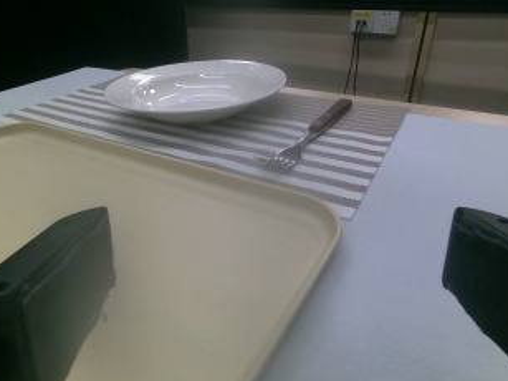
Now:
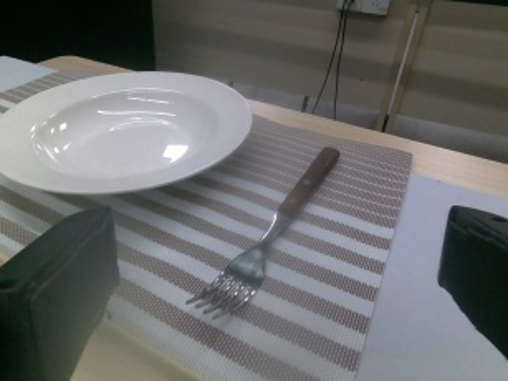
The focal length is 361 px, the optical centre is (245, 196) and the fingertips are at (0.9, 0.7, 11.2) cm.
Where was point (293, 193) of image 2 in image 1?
[319, 119]
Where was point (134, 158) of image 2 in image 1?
[203, 104]
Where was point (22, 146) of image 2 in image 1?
[128, 98]
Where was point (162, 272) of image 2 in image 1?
[230, 158]
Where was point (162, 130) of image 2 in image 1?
[222, 92]
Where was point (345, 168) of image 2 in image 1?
[356, 112]
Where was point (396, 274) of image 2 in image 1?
[393, 157]
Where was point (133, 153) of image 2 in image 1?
[201, 105]
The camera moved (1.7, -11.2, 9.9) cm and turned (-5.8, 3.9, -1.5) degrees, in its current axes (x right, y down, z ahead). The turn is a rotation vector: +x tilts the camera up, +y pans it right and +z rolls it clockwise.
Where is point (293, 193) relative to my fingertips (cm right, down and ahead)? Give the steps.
Same point in image 1: (319, 119)
Lens distortion: small
With the camera's turn undone = (319, 119) rotated by (5.8, -3.9, 1.5) degrees = (298, 83)
Shift in y = 83 - 193 = -110 px
Pixels from centre = 83 - 196 = -113 px
Depth = (focal length * move down - pixels from centre * move ahead) / shift = (361 * (-11.2) - (-113) * 9.9) / (-110) = (-4043.2 - (-1118.7)) / (-110) = -2924.5 / (-110) = 26.6 cm
Right of the camera = (x - centre x) * depth / focal length = (293 - 245) * 26.6 / 361 = 3.5 cm
Down from the camera = (y - centre y) * depth / focal length = (193 - 196) * 26.6 / 361 = -0.2 cm
Offset = (right, down, depth) - fingertips = (3.5, -0.2, 26.6) - (0.9, 0.7, 11.2) = (2.6, -0.9, 15.4) cm
Would closing now pinch that exact spot? no
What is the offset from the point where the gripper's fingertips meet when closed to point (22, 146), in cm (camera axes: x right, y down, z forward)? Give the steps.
Same point in image 1: (128, 98)
Lens distortion: small
With the camera's turn undone = (128, 98) rotated by (5.8, -3.9, 1.5) degrees = (99, 51)
Shift in y = 51 - 146 = -95 px
Pixels from centre = 51 - 196 = -145 px
Depth = (focal length * move down - pixels from centre * move ahead) / shift = (361 * (-11.2) - (-145) * 9.9) / (-95) = (-4043.2 - (-1435.5)) / (-95) = -2607.7 / (-95) = 27.4 cm
Right of the camera ≈ -17.1 cm
Down from the camera ≈ -3.8 cm
Offset = (right, down, depth) - fingertips = (-17.1, -3.8, 27.4) - (0.9, 0.7, 11.2) = (-18.0, -4.5, 16.2) cm
Would closing now pinch that exact spot? no
